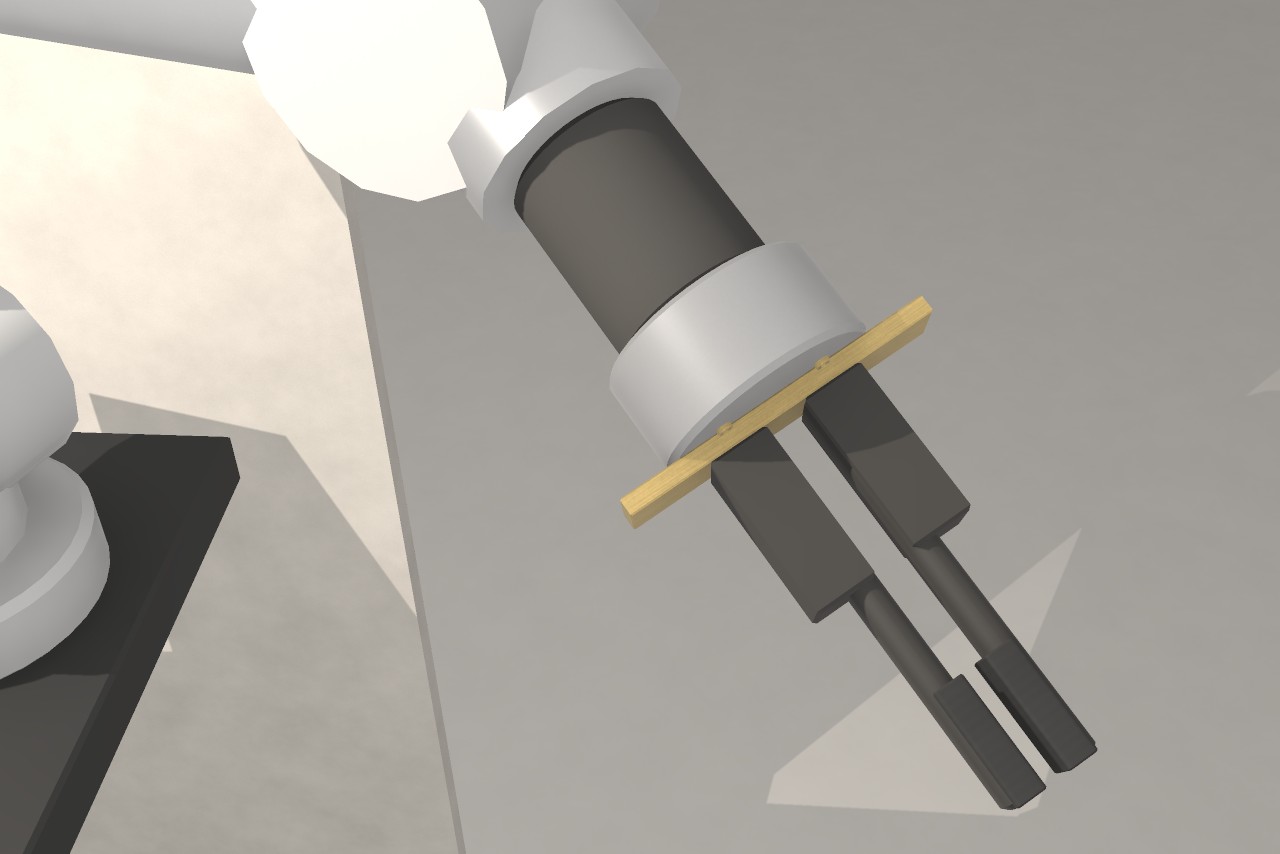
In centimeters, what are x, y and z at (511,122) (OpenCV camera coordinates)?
(-3.7, -8.7, 43.5)

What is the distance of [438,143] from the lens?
455 mm

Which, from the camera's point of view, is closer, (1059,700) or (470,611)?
(1059,700)

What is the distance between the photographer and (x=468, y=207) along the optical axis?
8.482ft

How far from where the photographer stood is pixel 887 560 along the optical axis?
187.5cm

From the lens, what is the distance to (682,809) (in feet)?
5.219

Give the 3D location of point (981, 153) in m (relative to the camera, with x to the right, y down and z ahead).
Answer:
(0.601, -0.482, 2.675)

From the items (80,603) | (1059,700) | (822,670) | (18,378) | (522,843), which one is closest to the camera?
(1059,700)

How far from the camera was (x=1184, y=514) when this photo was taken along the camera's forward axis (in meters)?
1.923

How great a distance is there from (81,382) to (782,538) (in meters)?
0.702

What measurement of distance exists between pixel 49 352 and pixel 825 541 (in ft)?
1.139

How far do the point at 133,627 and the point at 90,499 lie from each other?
61 mm

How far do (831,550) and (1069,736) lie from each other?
8.0 centimetres

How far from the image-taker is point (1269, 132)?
2701 mm

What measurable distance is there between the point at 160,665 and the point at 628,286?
0.844 m

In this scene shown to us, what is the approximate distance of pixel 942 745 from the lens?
1646 mm

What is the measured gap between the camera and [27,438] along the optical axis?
23.81 inches

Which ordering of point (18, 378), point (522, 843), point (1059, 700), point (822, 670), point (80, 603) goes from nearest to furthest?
point (1059, 700), point (18, 378), point (80, 603), point (522, 843), point (822, 670)

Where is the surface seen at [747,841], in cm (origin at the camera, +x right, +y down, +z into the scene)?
(11.0, 42.5, 155.7)

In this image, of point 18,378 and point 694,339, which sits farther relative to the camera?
point 18,378

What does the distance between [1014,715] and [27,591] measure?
0.397 m

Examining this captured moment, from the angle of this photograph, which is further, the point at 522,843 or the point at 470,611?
the point at 470,611

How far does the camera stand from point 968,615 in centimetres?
41.6
